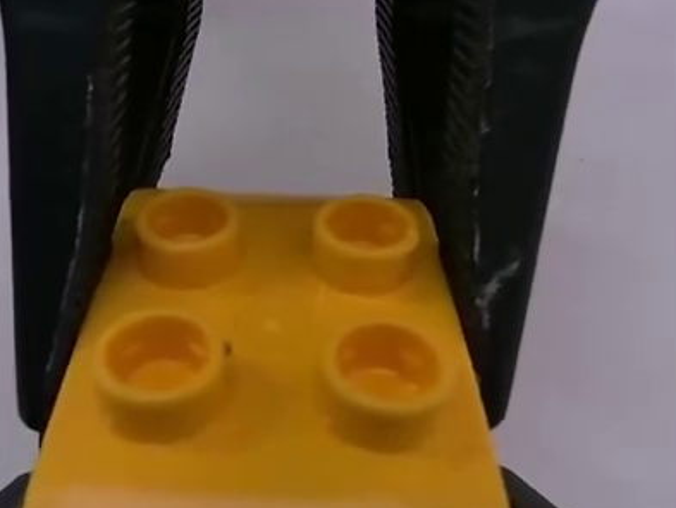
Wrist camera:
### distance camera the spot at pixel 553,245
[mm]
Somewhere near 167 millimetres.

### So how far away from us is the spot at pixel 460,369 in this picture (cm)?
I'd say 5.8 centimetres.

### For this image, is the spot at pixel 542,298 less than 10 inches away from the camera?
yes

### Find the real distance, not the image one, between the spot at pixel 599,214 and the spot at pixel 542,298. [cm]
I get 3.9 centimetres.

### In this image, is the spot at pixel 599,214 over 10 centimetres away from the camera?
yes

